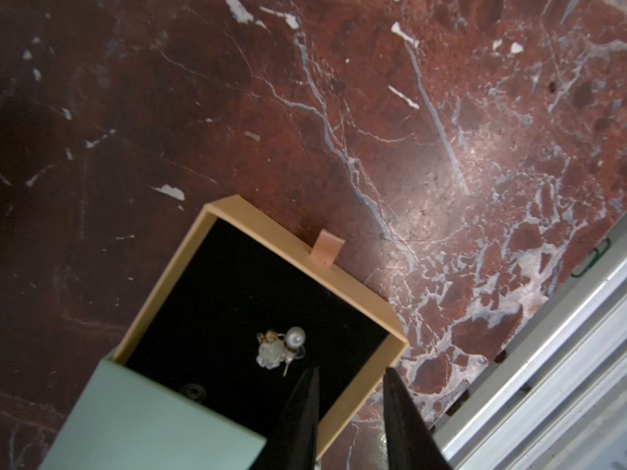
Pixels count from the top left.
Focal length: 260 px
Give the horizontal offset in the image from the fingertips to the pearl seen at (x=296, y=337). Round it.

Left by 1 in

